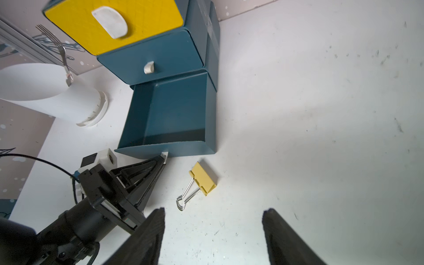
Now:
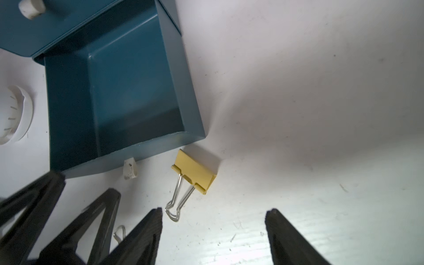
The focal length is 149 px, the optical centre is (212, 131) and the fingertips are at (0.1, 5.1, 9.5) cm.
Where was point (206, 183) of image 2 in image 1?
[208, 188]
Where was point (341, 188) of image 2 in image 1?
[294, 216]
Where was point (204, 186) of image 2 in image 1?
[206, 190]
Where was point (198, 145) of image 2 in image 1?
[209, 162]
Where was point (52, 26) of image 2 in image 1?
[151, 75]
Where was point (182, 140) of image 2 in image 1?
[201, 149]
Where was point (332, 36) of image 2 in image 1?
[307, 119]
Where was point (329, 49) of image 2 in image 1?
[304, 126]
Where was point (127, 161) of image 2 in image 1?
[163, 153]
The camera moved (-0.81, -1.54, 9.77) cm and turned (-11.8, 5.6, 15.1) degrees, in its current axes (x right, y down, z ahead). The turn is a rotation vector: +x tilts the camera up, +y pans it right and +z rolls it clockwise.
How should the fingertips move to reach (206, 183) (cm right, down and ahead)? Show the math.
Match in image 1: (208, 188)
Lens distortion: small
Without the rotation = (208, 188) rotated by (11.8, -5.6, -15.1) degrees = (204, 156)
Shift in y = 156 − 183 = -27 px
Pixels from centre = 156 − 131 = 25 px
Depth = (focal length × move down − pixels from centre × move ahead) / shift = (149 × (-1.54) − 25 × 9.77) / (-27) = (-229.46 − 244.25) / (-27) = -473.71 / (-27) = 17.5 cm
Right of the camera ≈ -0.7 cm
Down from the camera ≈ 5.8 cm
Offset = (right, down, depth) − fingertips = (-0.7, 5.8, 17.5) − (0.1, 5.1, 9.5) = (-0.8, 0.7, 8.0) cm
If I closed now, would that point be between the fingertips? no
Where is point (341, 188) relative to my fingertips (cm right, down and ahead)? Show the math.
Match in image 1: (294, 216)
Lens distortion: small
Without the rotation = (294, 216) rotated by (11.8, -5.6, -15.1) degrees = (284, 158)
Shift in x = 284 − 341 = -57 px
Pixels from centre = 284 − 212 = 72 px
Depth = (focal length × move right − pixels from centre × move ahead) / shift = (149 × (-0.81) − 72 × 9.77) / (-57) = (-120.69 − 703.44) / (-57) = -824.13 / (-57) = 14.5 cm
Right of the camera ≈ 12.6 cm
Down from the camera ≈ 5.3 cm
Offset = (right, down, depth) − fingertips = (12.6, 5.3, 14.5) − (0.1, 5.1, 9.5) = (12.5, 0.2, 5.0) cm
If I closed now, would that point be between the fingertips? no
